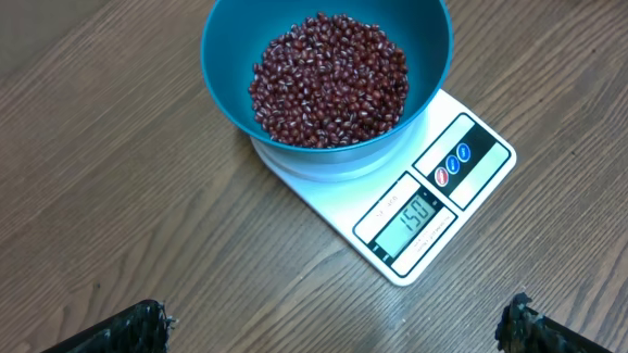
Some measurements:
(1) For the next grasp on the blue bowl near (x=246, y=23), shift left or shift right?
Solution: Left
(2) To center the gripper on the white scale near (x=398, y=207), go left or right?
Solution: Right
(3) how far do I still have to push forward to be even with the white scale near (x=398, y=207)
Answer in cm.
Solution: 17.7 cm
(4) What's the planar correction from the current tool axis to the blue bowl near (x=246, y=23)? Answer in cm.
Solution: 7.1 cm to the left, then 7.3 cm up
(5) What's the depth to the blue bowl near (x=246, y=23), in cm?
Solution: 27.3 cm
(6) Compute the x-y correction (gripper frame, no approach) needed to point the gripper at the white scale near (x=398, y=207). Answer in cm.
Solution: 4.8 cm to the right, then 5.9 cm down
